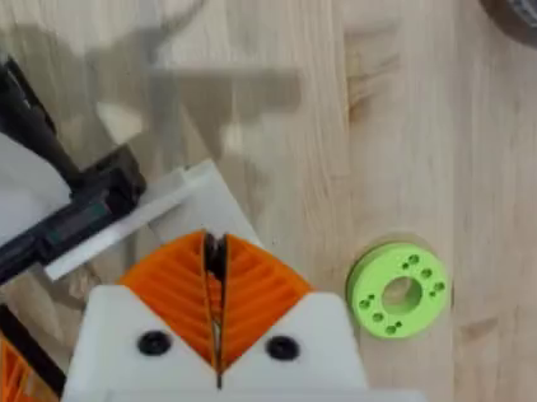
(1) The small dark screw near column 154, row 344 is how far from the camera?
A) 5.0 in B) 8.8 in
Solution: A) 5.0 in
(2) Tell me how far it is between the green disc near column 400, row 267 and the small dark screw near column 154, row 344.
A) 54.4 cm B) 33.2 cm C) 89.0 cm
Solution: B) 33.2 cm
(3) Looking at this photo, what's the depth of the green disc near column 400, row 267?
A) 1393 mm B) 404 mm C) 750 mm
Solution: B) 404 mm
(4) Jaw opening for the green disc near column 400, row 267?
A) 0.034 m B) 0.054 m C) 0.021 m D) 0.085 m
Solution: D) 0.085 m
